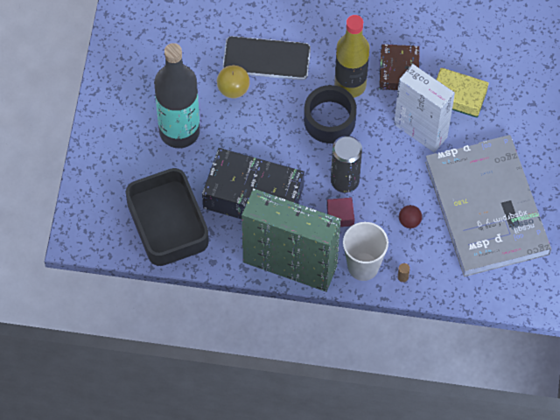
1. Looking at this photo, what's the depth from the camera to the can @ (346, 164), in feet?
12.7ft.
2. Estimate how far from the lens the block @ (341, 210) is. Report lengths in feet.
12.9ft.
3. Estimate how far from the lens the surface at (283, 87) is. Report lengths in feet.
13.4ft.
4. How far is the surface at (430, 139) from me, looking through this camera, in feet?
13.1ft.
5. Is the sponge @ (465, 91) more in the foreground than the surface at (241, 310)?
Yes.
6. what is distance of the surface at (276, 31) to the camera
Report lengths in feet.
13.5ft.
